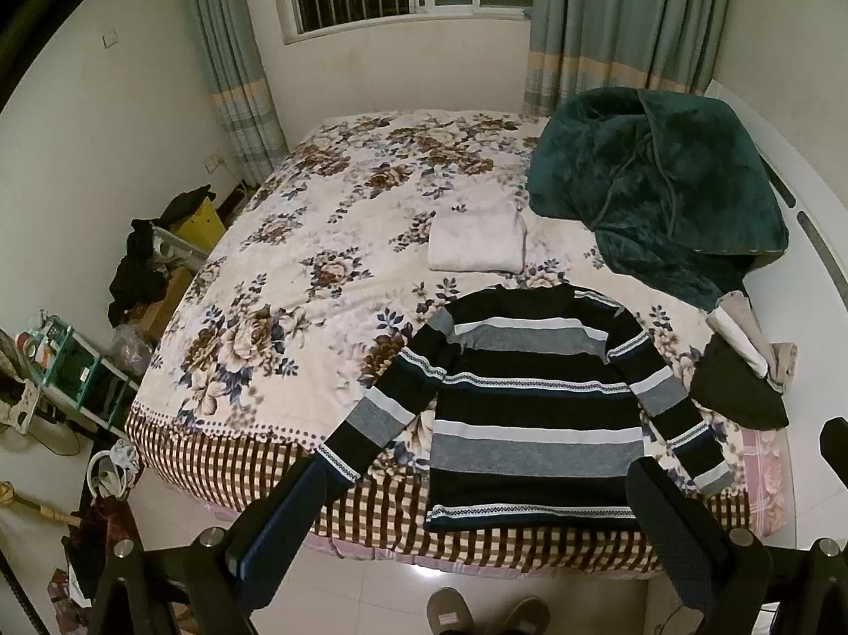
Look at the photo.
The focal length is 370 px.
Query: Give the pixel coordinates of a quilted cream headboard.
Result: I can't see the quilted cream headboard here.
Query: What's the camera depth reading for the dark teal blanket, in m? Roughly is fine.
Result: 0.95 m
